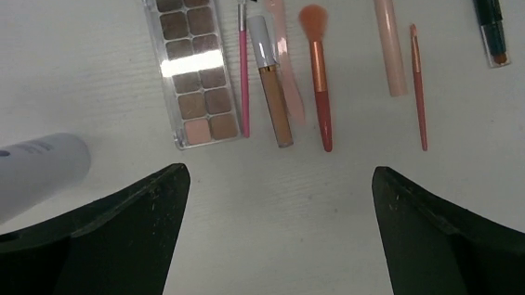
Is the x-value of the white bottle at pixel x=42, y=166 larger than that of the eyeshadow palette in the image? no
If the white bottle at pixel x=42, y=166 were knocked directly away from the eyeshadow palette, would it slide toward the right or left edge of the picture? left
